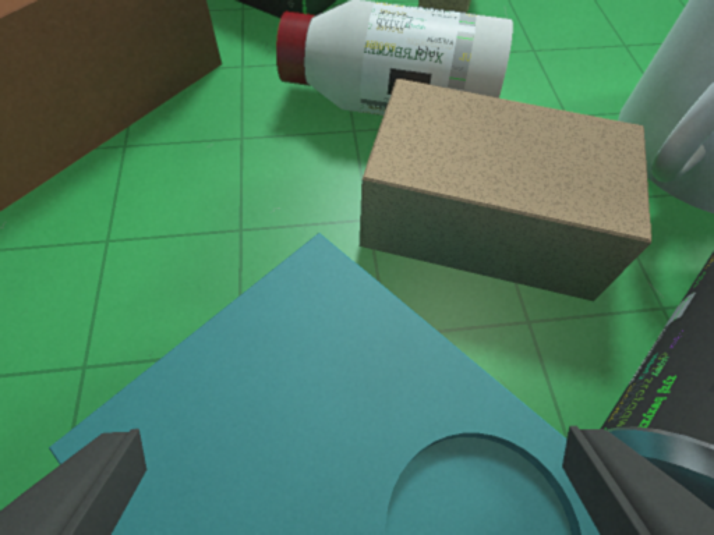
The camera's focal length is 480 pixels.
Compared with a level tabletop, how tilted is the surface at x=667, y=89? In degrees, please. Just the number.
90
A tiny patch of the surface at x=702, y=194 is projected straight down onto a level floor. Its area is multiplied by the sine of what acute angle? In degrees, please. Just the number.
0
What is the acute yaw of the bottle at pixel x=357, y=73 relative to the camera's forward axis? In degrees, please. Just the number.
81
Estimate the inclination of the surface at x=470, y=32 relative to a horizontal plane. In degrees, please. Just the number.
13
